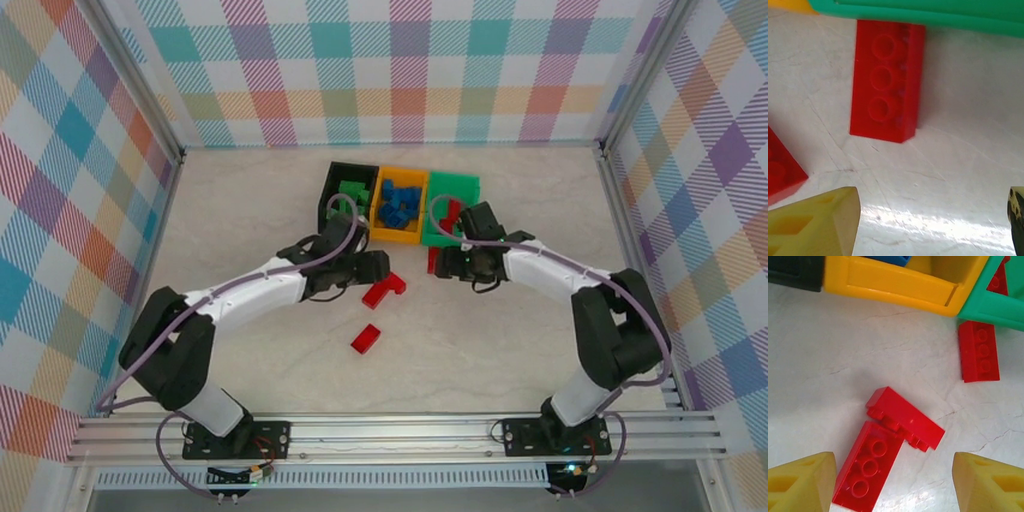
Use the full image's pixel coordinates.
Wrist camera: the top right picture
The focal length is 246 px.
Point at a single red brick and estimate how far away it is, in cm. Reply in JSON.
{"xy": [885, 88], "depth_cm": 12.4}
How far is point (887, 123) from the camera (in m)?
0.125
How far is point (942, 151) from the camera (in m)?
0.142
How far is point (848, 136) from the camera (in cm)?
15.9
